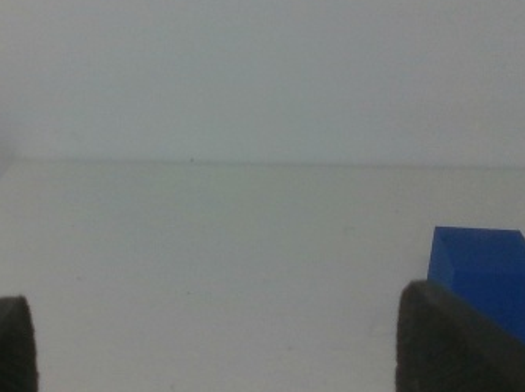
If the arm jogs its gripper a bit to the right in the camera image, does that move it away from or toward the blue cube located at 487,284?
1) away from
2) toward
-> 2) toward
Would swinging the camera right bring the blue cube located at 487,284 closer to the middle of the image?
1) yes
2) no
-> 1) yes
